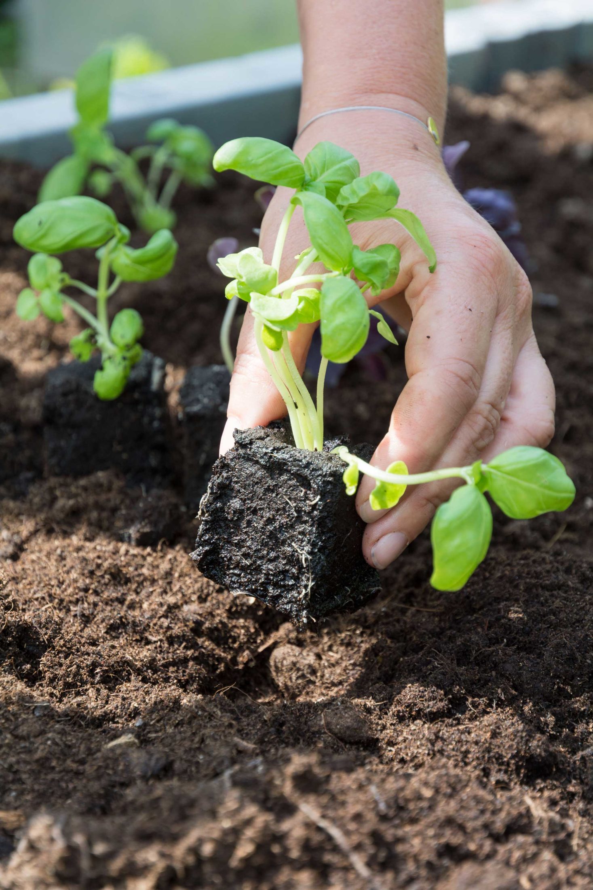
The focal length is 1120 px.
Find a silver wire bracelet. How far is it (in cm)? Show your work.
Location: (374, 109)
Edges: (307, 121), (433, 121)
Size in the image = 433 − 307 = 126 px
Physical size ≈ 4.9 cm
Depth = focal length × physical size ÷ size in the image = 1120 × 4.9 ÷ 126 = 43.6 cm
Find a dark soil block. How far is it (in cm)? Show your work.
Location: (283, 528)
Edges: (228, 452), (344, 611)
Size in the image = √((344 − 228)² + (611 − 452)²) = 197 px
Physical size ≈ 6.7 cm
Depth = focal length × physical size ÷ size in the image = 1120 × 6.7 ÷ 197 = 38.1 cm
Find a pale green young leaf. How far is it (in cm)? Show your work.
Location: (460, 537)
Edges: (446, 590), (474, 485)
Size in the image = √((474 − 446)² + (590 − 485)²) = 109 px
Physical size ≈ 3.1 cm
Depth = focal length × physical size ÷ size in the image = 1120 × 3.1 ÷ 109 = 31.9 cm
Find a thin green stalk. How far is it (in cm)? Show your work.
Location: (404, 477)
Edges: (335, 452), (472, 479)
Size in the image = √((472 − 335)² + (479 − 452)²) = 140 px
Physical size ≈ 4.3 cm
Depth = focal length × physical size ÷ size in the image = 1120 × 4.3 ÷ 140 = 34.4 cm
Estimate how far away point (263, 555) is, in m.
0.389
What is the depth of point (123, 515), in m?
0.452
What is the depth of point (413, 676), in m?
0.380
